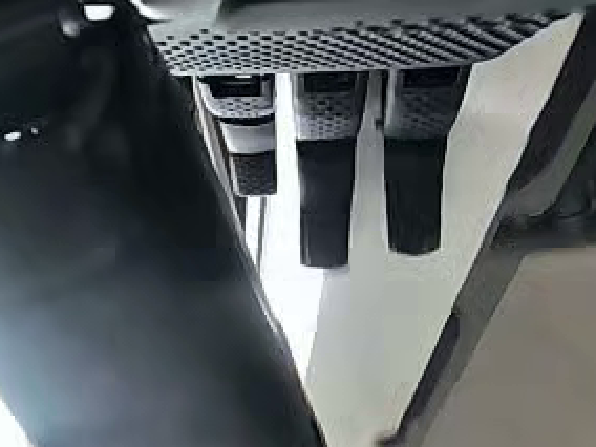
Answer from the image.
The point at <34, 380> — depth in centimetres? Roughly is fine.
Maybe 6 centimeters.
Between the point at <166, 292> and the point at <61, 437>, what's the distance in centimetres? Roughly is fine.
It's about 2 centimeters.
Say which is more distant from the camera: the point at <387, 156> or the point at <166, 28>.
That's the point at <387, 156>.
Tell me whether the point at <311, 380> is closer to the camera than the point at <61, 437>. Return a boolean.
false
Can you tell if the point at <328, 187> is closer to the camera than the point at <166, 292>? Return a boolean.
false
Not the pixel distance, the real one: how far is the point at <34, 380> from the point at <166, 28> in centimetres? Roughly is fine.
~4 centimeters
